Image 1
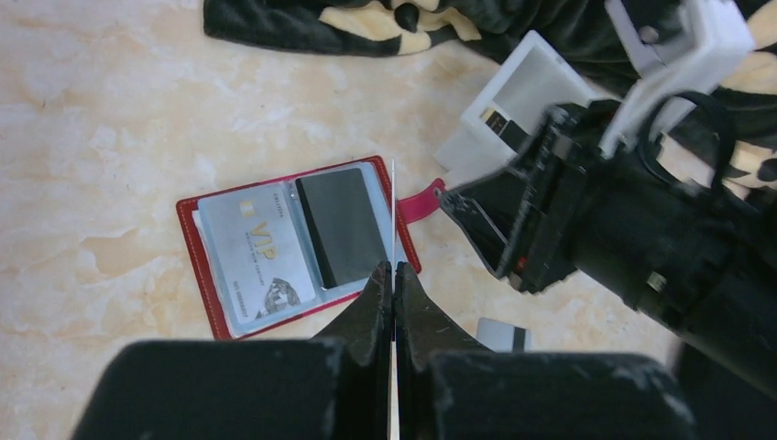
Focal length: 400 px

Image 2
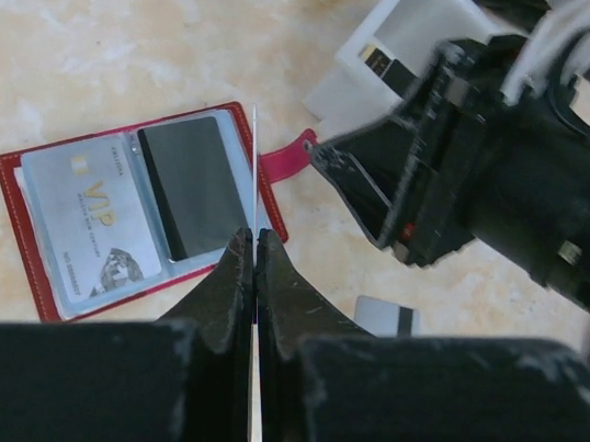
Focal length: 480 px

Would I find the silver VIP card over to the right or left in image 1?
left
